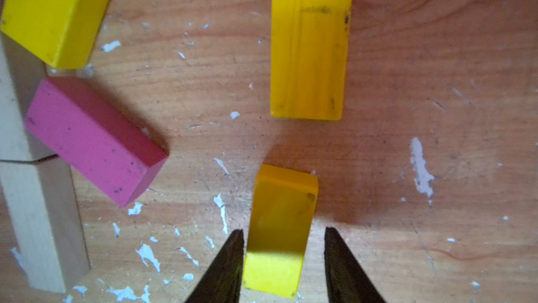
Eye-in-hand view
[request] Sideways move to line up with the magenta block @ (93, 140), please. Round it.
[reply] left 0.09 meters
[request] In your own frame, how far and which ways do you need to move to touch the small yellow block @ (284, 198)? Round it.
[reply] left 0.00 meters, up 0.02 meters, forward 0.01 meters
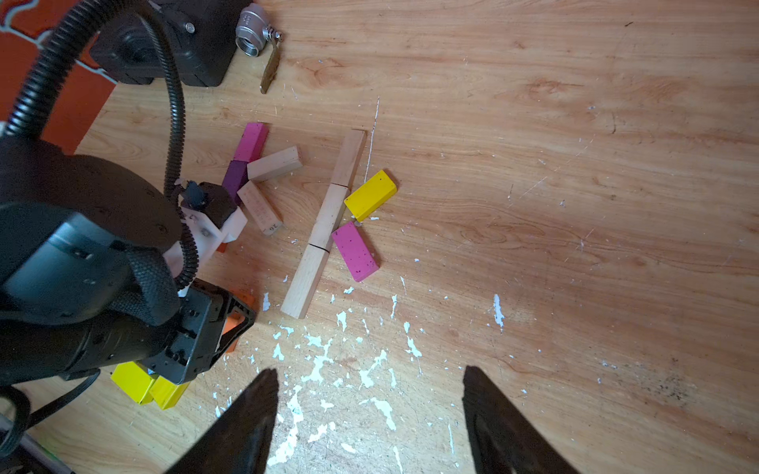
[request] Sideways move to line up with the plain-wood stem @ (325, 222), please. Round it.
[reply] left 0.06 meters
